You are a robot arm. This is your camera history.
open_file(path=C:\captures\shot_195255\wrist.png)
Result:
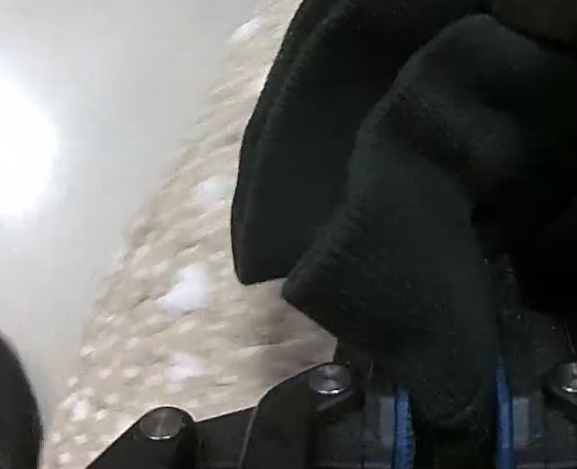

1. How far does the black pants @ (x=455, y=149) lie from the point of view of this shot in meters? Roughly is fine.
Depth: 0.09 metres.
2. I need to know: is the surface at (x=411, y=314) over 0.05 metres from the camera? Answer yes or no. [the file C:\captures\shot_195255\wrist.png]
yes
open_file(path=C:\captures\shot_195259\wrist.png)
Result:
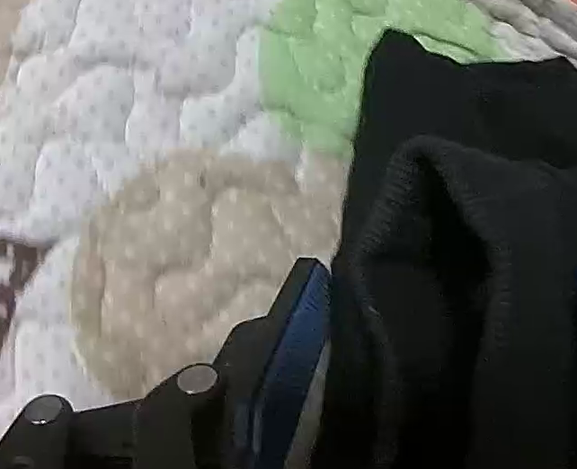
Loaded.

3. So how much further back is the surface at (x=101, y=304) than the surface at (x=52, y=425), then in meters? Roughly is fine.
Looks like 0.04 metres.
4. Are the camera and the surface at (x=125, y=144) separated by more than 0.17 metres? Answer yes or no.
no
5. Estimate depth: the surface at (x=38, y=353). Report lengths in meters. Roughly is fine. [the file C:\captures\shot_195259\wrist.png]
Maybe 0.12 metres.
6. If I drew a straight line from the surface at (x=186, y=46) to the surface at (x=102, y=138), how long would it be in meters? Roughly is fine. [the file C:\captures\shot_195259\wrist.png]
Just about 0.03 metres.
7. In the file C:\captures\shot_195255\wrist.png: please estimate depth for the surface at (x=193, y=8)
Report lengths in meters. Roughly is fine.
0.55 metres.
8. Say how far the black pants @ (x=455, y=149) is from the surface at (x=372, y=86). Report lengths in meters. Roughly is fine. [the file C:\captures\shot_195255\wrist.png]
Approximately 0.03 metres.
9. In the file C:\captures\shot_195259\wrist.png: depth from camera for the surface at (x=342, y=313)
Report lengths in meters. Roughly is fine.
0.12 metres from the camera.
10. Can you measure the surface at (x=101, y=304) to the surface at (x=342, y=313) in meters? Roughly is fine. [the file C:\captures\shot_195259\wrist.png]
roughly 0.06 metres
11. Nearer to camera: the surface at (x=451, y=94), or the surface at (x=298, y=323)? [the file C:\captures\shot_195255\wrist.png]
The surface at (x=451, y=94) is the nearer one.
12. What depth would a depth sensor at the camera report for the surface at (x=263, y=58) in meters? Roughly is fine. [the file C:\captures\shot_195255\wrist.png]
0.23 metres.
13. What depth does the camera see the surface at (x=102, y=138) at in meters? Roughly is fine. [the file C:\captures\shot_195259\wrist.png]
I'd say 0.13 metres.
